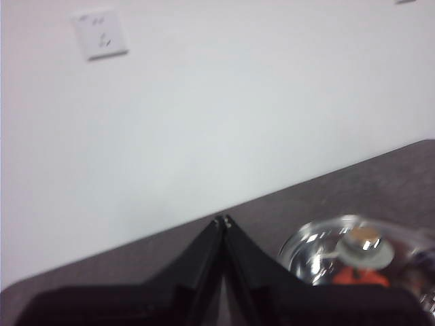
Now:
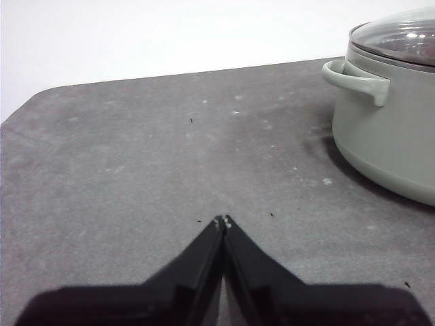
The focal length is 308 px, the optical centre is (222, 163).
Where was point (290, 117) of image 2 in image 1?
hidden
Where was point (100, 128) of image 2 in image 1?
out of view
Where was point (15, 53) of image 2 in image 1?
out of view
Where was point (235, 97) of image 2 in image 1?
hidden
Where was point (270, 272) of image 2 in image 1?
on the gripper
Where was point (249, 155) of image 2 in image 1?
out of view
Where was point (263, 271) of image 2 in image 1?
on the gripper
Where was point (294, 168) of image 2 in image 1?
out of view
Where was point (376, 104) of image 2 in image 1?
out of view
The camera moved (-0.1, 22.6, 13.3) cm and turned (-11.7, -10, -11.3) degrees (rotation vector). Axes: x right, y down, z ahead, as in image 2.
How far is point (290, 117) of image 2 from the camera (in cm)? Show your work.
Same point in image 1: hidden, so can't triangulate
Depth by eye: about 49.6 cm
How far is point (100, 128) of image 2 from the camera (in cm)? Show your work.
Same point in image 1: out of view, so can't triangulate
Depth by eye: about 51.8 cm
